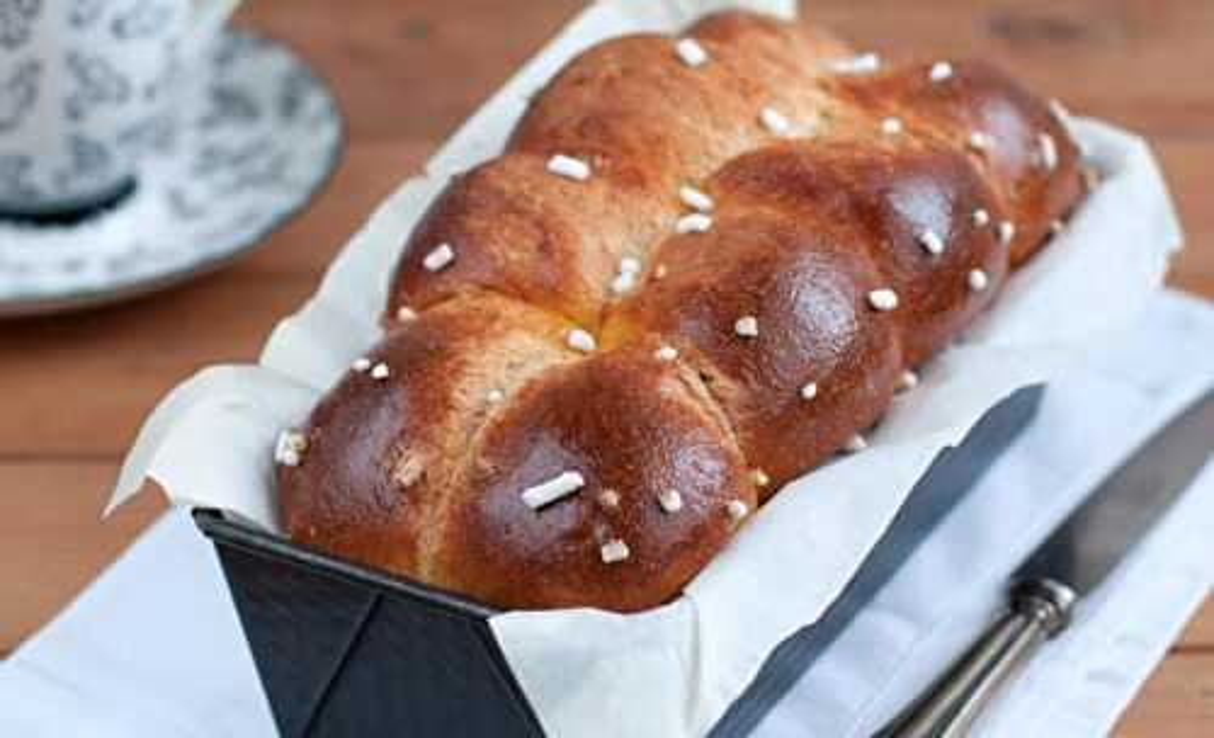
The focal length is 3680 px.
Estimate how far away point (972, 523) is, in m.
0.983
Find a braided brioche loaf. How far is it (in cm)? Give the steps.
Location: (666, 311)
Endpoints: (295, 537), (1016, 86)
Size in pixels = sqrt((1016 - 295)^2 + (537 - 86)^2) = 850 px
Physical size: about 21.0 cm
Depth = focal length * physical size / size in pixels = 3680 * 21.0 / 850 = 90.9 cm
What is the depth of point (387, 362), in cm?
88.2
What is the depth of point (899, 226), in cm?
93.6
